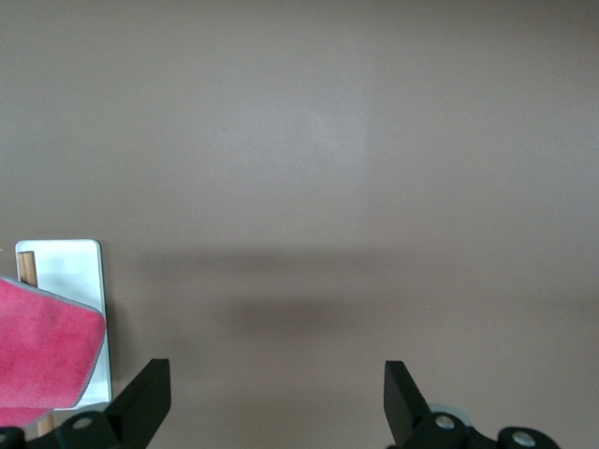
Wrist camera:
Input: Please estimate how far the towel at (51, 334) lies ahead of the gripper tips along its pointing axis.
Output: 0.222 m.
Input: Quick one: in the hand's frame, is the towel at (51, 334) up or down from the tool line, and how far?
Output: 0.073 m down.
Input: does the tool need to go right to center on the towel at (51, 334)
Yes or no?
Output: No.
